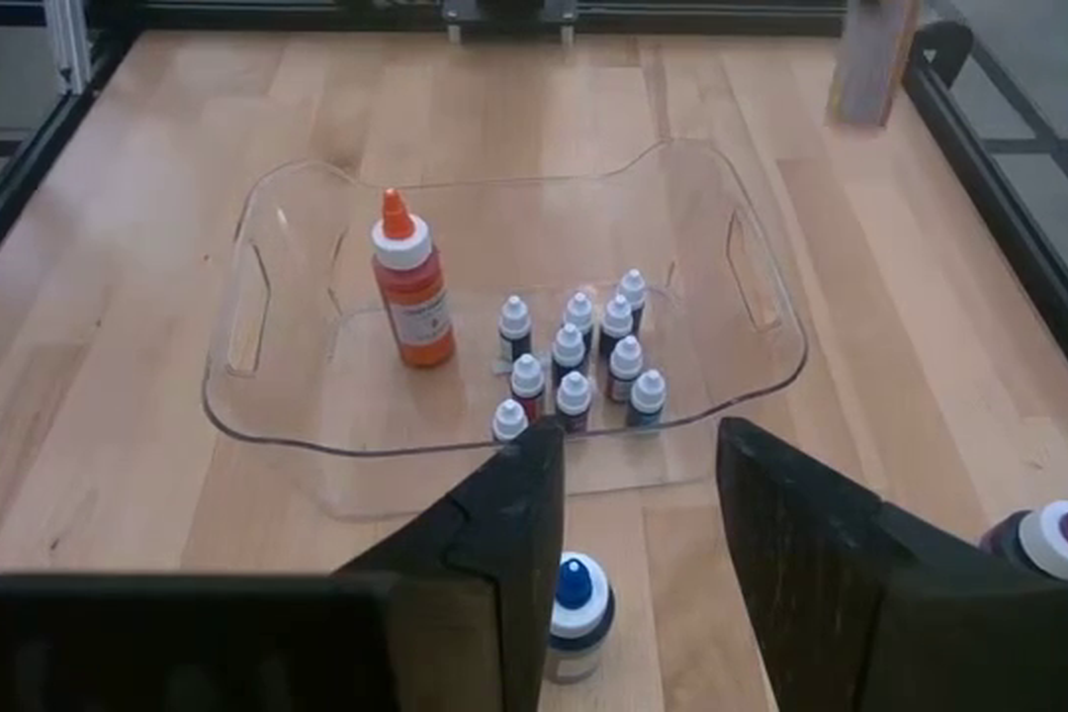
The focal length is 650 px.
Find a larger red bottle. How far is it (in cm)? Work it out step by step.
Pixel: (412, 287)
Edge pixels: (379, 286), (442, 270)
Apparent size = √((442 - 379)² + (286 - 270)²) = 65 px
True size ≈ 3.3 cm
Depth = focal length · true size / apparent size = 650 · 3.3 / 65 = 33.0 cm
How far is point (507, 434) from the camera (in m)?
0.338
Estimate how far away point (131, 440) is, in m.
0.355
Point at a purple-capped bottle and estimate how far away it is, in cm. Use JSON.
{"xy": [1057, 538], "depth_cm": 25.3}
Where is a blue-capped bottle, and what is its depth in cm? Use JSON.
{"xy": [574, 618], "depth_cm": 23.1}
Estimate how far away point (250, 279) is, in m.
0.316
